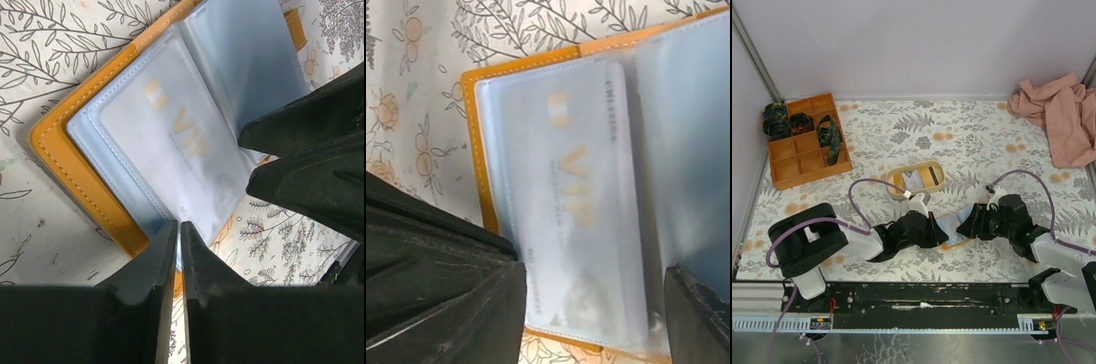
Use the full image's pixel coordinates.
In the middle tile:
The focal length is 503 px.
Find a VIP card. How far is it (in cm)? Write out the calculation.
Position in the image: (576, 185)
Edges: (546, 67), (585, 341)
Apparent size = sqrt((585 - 546)^2 + (341 - 67)^2) = 277 px
Actual size ≈ 9.3 cm
Distance from the camera = focal length * actual size / apparent size = 503 * 9.3 / 277 = 16.9 cm
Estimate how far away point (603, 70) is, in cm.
15.1
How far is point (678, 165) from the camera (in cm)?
14.1
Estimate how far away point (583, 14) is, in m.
0.166
